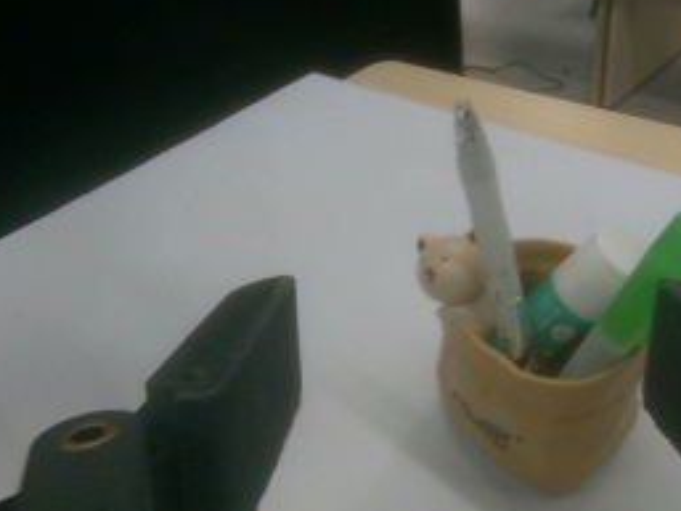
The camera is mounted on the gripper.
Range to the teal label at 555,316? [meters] 0.202 m
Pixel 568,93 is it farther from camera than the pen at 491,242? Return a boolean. true
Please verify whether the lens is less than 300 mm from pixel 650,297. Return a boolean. true
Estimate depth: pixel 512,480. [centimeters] 23.1 cm
